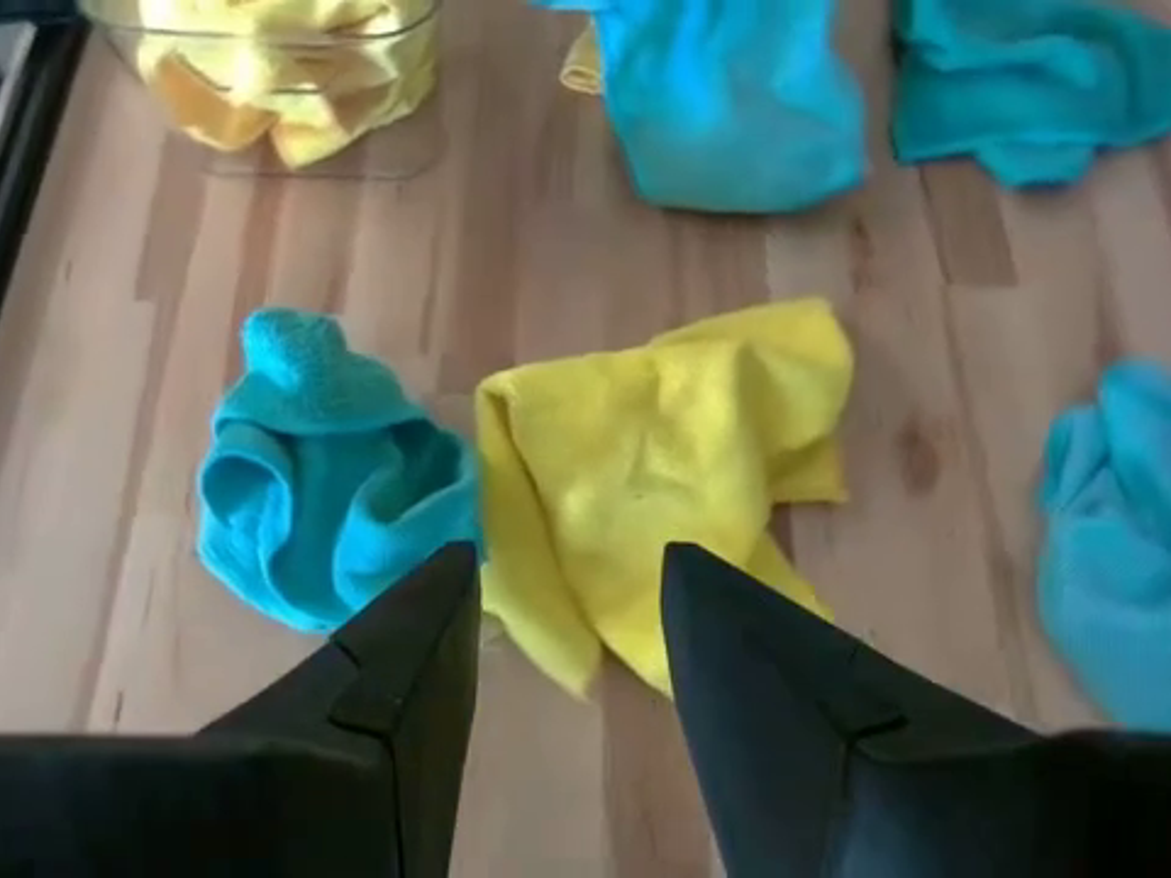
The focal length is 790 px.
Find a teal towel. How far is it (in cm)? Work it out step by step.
Position in the image: (337, 479)
Opposite edges: (217, 575), (401, 391)
Span in pixels = sqrt((401 - 217)^2 + (575 - 391)^2) = 260 px
True span ≈ 11.1 cm
Depth = focal length * true span / span in pixels = 790 * 11.1 / 260 = 33.7 cm
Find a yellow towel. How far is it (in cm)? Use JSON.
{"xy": [245, 71], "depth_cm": 36.8}
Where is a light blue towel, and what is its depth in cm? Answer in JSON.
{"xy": [1162, 564], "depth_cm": 32.2}
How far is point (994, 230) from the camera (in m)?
0.429
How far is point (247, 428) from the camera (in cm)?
31.1
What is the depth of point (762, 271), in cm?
42.2
